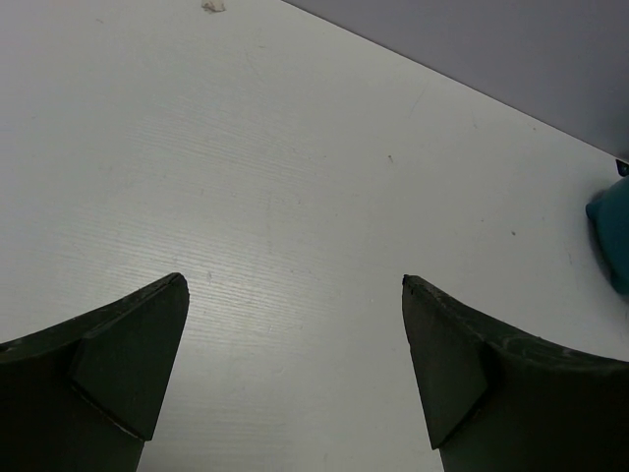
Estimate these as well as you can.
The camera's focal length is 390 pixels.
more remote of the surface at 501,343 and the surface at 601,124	surface at 601,124
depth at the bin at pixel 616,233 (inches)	21.4
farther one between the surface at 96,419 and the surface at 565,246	surface at 565,246
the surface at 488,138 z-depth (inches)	21.8
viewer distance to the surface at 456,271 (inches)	18.1
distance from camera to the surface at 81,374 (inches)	3.2
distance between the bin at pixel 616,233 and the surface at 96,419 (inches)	26.4
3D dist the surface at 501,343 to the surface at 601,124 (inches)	28.4
